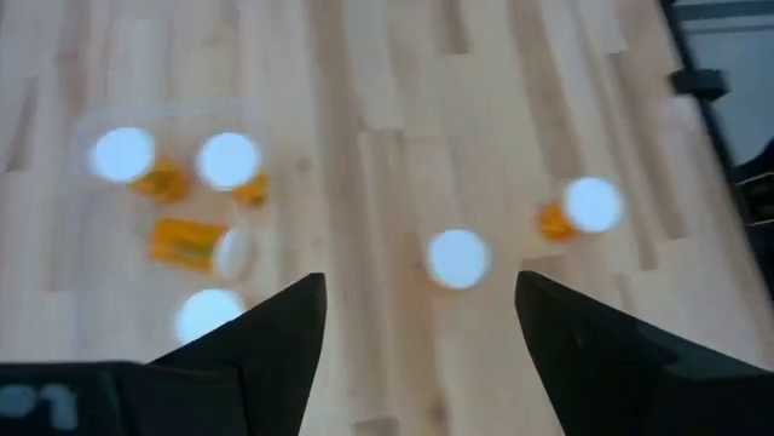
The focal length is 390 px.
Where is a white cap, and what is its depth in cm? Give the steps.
Location: (230, 159)
Edges: (206, 182), (249, 139)
Size in pixels = √((249 − 206)² + (182 − 139)²) = 61 px
Real size ≈ 4.6 cm
Depth = focal length × real size / size in pixels = 390 × 4.6 / 61 = 29.4 cm
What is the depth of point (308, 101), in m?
0.40
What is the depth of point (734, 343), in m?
0.36
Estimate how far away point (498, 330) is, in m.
0.35
